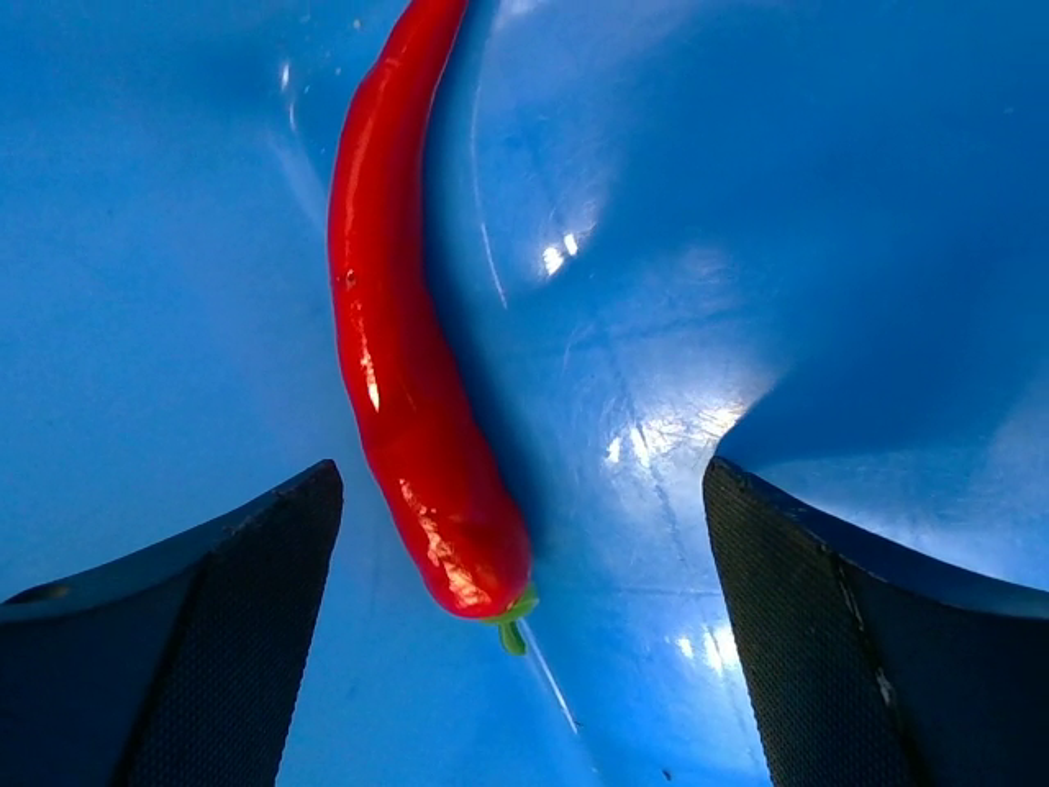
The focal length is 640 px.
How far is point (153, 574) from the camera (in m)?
0.08
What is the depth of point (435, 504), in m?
0.16
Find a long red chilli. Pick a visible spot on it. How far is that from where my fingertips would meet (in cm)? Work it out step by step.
Where the fingertips would meet: at (519, 465), depth ≈ 14.9 cm
Long red chilli: at (400, 353), depth ≈ 15.2 cm
Ahead = object depth − fingertip depth = 15.2 − 14.9 = 0.3 cm
Right of the fingertips ≈ -2.8 cm
Down from the fingertips ≈ -2.6 cm
Straight-line distance = √(ahead² + right² + down²) = √(0.3² + (-2.8)² + (-2.6)²) = 3.8 cm
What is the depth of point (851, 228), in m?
0.11
